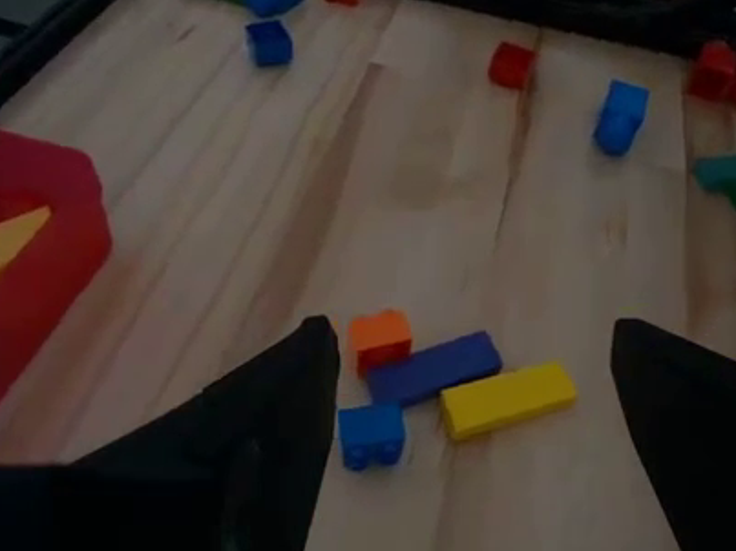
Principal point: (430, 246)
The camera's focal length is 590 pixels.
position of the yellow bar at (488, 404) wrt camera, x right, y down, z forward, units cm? 3.2, 8.7, 32.4
